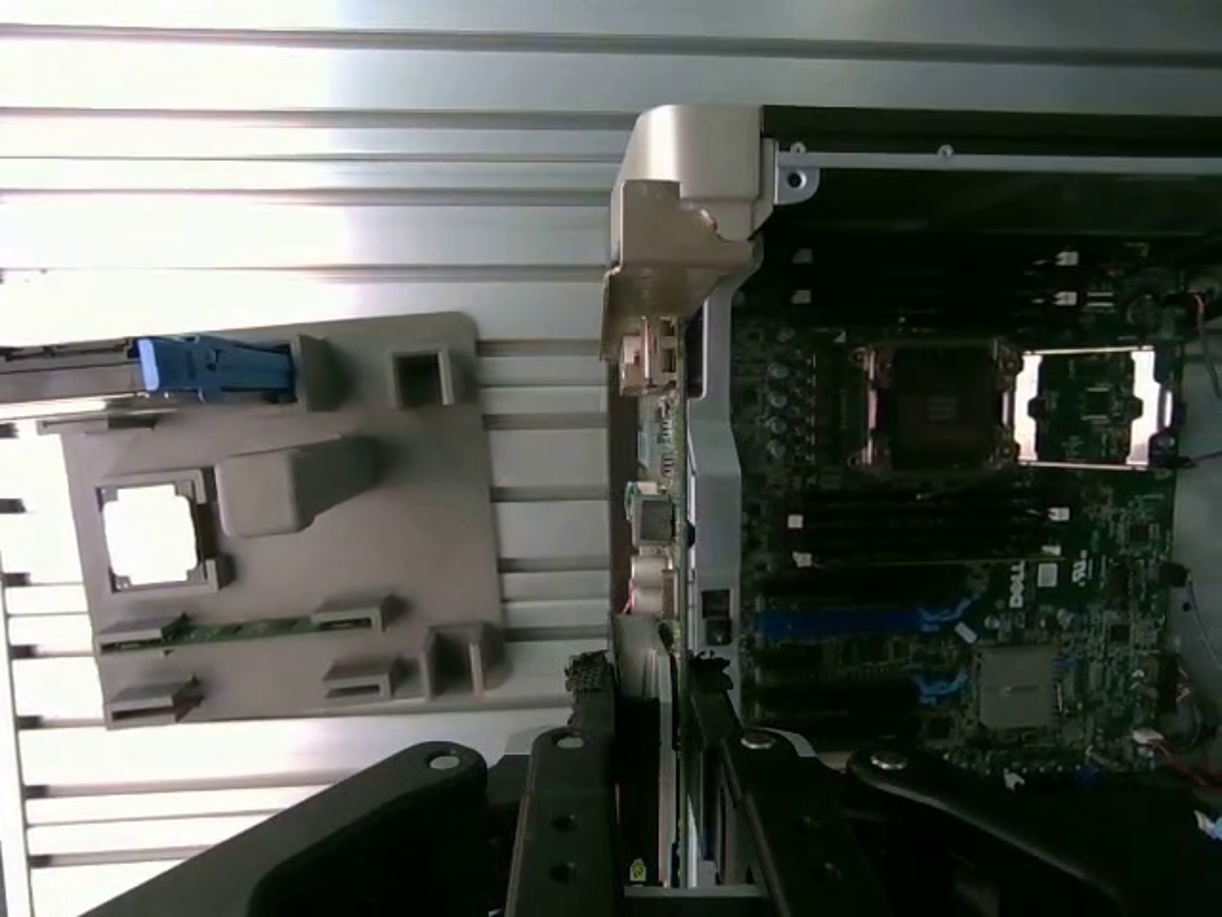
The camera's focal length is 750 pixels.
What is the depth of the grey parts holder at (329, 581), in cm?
39.2
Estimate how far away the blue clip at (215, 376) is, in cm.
28.6
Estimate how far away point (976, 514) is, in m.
0.409
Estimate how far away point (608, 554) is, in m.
0.423
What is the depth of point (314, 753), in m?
0.422
